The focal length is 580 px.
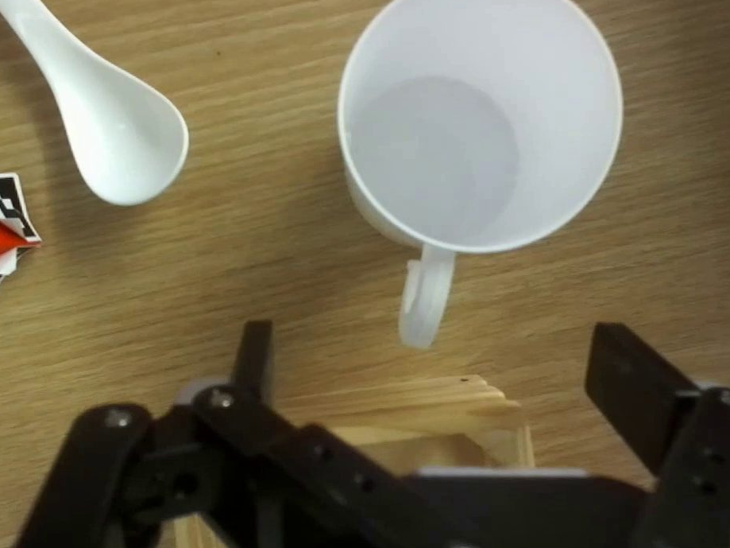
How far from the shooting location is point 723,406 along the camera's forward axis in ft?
0.383

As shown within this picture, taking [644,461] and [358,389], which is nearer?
[644,461]

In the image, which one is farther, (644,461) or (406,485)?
(644,461)

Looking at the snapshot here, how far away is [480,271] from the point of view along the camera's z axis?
23.6cm

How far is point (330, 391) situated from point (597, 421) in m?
0.107

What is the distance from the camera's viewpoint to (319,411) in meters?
0.224

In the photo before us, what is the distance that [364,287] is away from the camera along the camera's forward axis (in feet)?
0.749

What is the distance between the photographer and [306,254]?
0.225 meters

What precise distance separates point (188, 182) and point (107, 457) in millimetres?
145

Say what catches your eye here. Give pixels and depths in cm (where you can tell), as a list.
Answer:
- handle (429, 301)
- wooden crate (406, 401): 22.1 cm
- spoon (124, 143): 20.8 cm

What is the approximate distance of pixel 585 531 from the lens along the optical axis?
8.6 centimetres

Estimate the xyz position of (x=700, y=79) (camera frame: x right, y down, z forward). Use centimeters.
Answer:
(13.2, -7.7, 23.9)

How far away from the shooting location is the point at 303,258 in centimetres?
22.4

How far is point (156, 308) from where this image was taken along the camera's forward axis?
22.3 centimetres

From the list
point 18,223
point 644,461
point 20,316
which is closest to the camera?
point 644,461

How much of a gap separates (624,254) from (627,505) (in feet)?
0.547

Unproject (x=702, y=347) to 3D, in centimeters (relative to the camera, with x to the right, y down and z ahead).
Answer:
(13.4, 2.9, 24.1)

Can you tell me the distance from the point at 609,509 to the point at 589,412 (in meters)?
0.158
